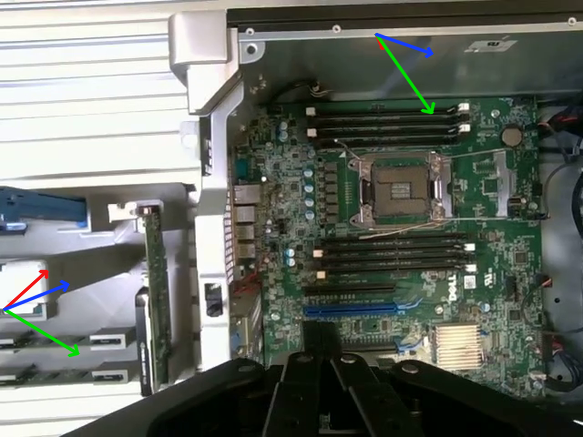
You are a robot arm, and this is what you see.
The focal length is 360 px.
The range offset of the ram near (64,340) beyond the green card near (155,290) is 54 mm.
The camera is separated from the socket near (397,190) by 355 mm.
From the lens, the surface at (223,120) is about 222 mm away.
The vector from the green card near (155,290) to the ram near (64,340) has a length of 142 mm.
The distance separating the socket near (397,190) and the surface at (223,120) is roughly 201 mm.
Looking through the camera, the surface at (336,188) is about 352 mm away.
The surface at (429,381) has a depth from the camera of 95 mm.
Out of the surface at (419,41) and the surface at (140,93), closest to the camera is the surface at (419,41).
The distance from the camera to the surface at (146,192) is 374 mm.
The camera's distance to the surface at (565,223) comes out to 354 mm.
